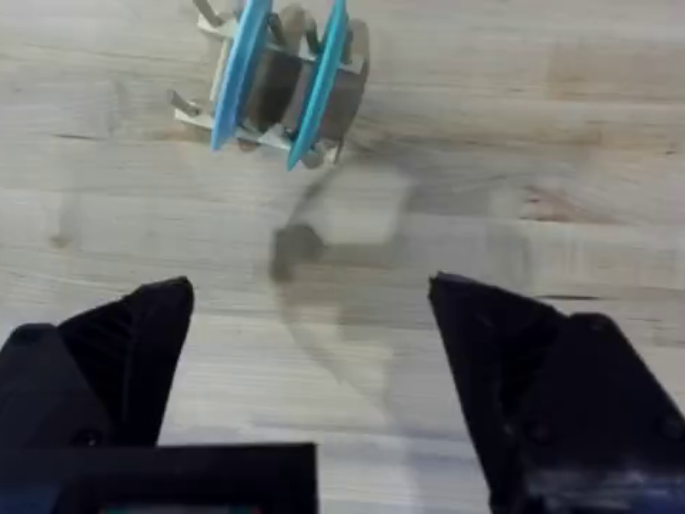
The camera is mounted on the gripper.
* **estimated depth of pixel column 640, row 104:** 0.40 m
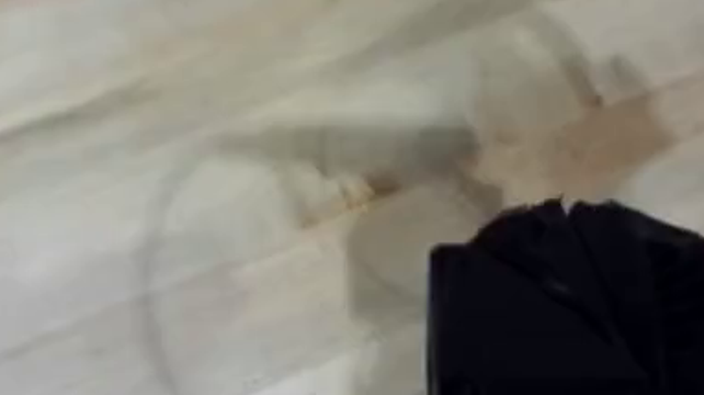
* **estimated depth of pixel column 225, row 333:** 0.47 m
